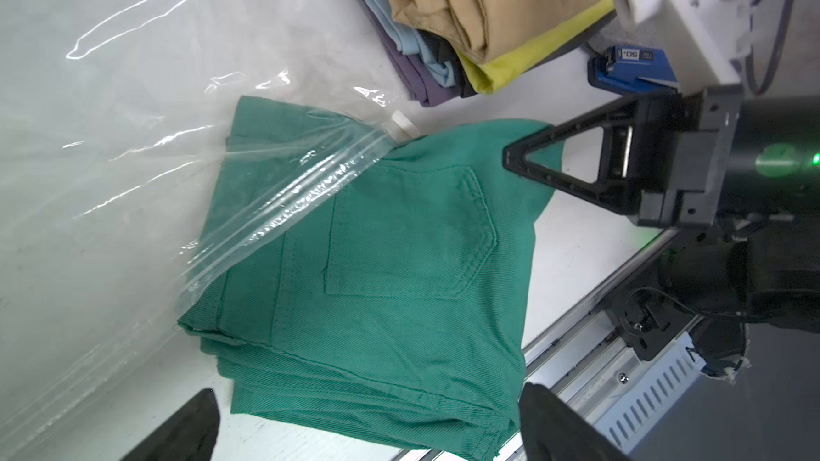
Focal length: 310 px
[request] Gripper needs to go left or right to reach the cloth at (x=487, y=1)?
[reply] right
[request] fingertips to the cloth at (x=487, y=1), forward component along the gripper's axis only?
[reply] roughly 22.1 cm
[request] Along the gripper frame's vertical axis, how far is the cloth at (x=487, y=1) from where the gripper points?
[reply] 12.5 cm up
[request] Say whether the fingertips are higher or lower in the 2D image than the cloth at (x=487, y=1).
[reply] lower
